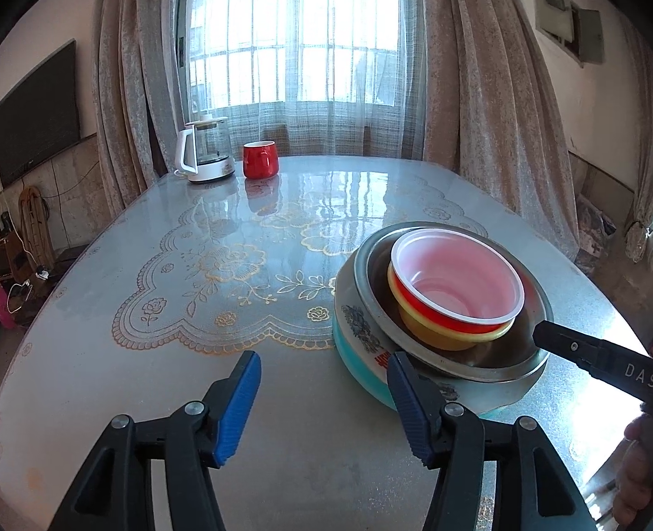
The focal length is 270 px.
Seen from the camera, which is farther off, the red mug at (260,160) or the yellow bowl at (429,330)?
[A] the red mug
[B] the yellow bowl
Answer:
A
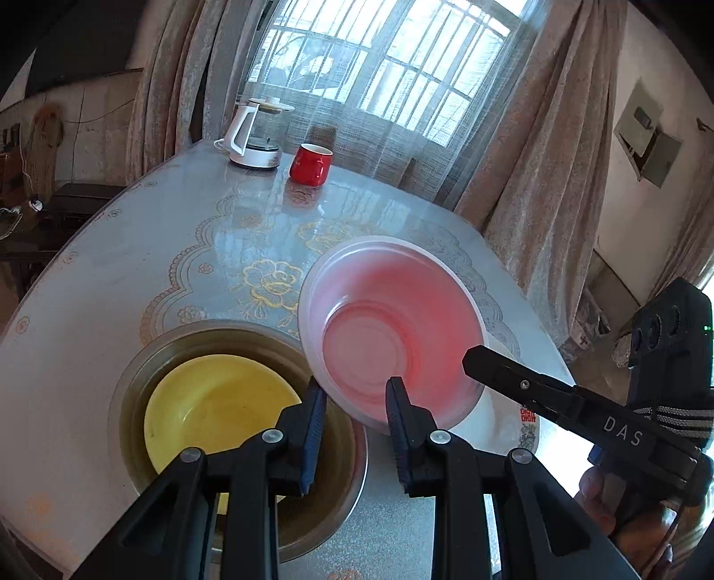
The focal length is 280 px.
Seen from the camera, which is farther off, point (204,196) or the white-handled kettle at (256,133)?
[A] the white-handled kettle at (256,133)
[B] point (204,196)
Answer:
A
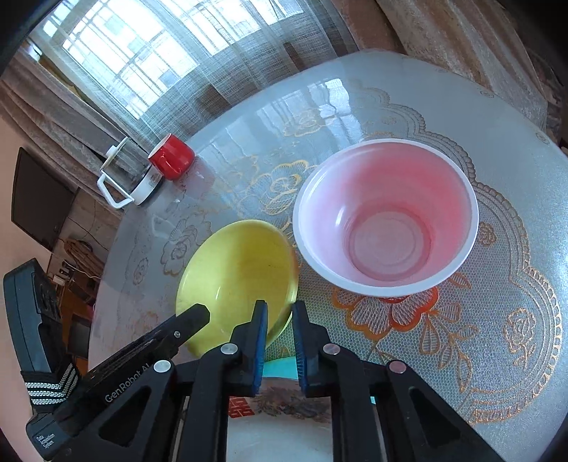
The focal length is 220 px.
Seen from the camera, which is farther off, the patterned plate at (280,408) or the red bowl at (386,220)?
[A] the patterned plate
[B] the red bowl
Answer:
B
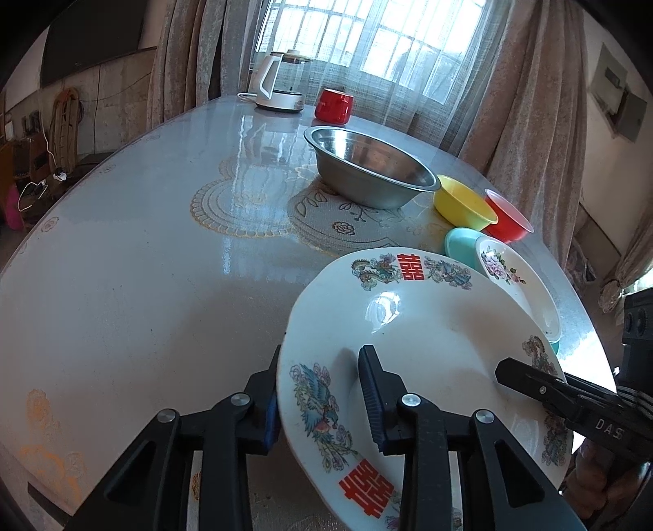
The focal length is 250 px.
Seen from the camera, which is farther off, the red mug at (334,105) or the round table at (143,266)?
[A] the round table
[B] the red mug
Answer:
B
